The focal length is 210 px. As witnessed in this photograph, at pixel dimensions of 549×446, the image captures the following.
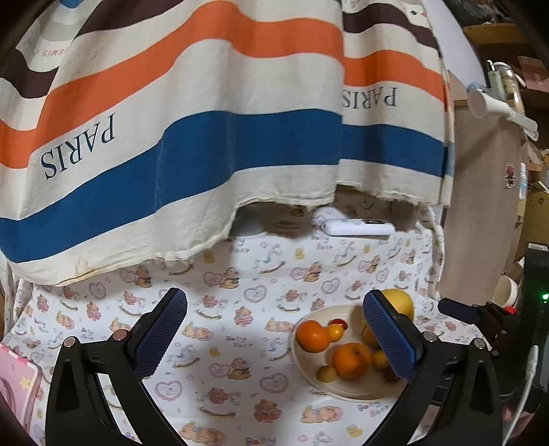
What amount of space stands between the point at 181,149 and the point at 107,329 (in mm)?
311

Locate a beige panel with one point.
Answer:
[480, 206]

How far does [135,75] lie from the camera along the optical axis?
0.150m

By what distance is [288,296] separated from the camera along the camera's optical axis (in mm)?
332

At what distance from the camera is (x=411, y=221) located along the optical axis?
1.299 ft

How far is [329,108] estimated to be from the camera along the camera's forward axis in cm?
21.1

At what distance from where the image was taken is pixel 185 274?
10.76 inches

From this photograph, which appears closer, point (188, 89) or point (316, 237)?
point (188, 89)

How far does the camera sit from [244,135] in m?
0.219

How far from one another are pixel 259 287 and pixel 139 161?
0.240 meters

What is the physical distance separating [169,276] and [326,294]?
0.859 ft

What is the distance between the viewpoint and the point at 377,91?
0.256m

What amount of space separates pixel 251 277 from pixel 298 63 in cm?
29.6

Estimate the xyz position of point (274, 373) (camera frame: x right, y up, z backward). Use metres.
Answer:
(0.001, -0.187, -0.228)

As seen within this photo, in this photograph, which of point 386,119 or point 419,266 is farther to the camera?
point 419,266

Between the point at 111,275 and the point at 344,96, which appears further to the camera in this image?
the point at 344,96

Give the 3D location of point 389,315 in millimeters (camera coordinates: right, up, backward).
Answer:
(53, -39, -79)

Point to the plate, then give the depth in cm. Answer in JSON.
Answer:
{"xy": [309, 377], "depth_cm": 20.0}

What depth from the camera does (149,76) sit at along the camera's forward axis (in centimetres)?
15.2
